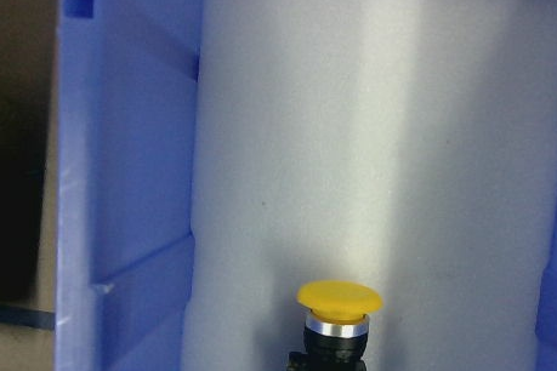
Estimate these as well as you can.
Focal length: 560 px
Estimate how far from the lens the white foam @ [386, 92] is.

26.3 cm

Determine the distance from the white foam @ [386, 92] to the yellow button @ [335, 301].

10.0 cm

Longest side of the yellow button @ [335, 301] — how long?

3.8 cm

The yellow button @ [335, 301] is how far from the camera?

25.2 cm

